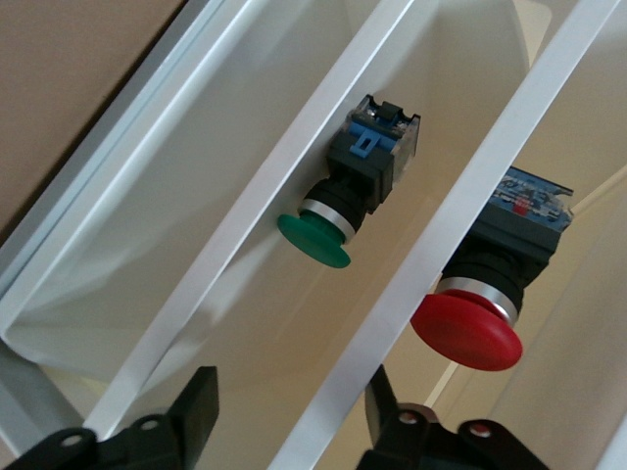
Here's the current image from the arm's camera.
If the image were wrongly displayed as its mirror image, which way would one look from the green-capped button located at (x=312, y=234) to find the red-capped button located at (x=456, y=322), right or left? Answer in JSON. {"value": "left"}
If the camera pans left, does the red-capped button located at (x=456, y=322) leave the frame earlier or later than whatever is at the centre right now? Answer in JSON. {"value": "earlier"}
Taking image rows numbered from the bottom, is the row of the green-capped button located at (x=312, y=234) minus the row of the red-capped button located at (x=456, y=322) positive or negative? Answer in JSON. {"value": "positive"}
